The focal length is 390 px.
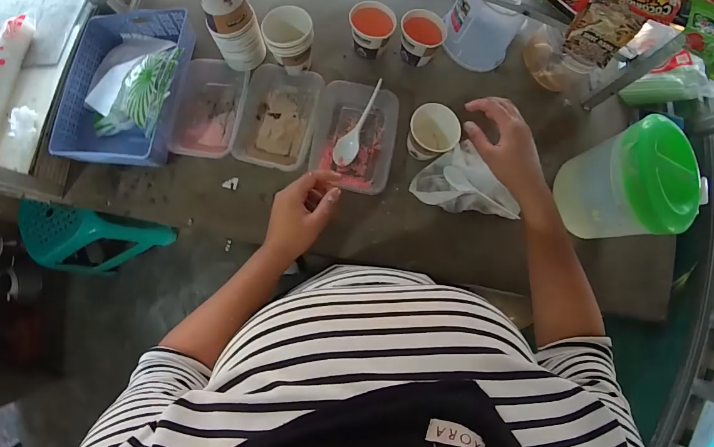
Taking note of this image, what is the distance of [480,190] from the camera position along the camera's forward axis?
2.047ft

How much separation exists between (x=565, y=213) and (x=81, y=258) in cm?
156.9

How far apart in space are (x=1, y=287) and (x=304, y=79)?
5.735 ft

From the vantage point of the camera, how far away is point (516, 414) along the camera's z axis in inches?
8.16

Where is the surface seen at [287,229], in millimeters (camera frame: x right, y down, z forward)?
(-88, 7, 481)

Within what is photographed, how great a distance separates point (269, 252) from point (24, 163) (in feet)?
1.513

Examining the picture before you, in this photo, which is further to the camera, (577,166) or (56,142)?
(577,166)

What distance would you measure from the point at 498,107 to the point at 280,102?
0.354m

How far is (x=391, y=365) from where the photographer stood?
0.773 ft

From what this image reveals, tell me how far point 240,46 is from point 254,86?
8.2 centimetres

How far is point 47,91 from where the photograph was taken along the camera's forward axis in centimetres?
48.5

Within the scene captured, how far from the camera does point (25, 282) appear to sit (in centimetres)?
130.4

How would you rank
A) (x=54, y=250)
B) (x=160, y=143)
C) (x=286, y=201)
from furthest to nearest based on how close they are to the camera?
(x=54, y=250), (x=160, y=143), (x=286, y=201)

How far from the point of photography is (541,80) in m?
0.649

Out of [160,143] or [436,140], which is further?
[436,140]

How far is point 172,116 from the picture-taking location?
57.8cm

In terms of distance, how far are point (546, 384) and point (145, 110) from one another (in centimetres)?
60.5

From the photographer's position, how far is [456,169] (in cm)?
61.9

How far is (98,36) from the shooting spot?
55.5cm

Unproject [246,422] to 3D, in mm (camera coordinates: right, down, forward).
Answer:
(-61, 119, 201)

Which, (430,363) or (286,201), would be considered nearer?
(430,363)

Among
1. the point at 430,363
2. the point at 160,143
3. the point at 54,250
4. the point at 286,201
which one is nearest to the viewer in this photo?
the point at 430,363

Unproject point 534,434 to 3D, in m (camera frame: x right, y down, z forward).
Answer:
(0.117, 0.122, 0.193)
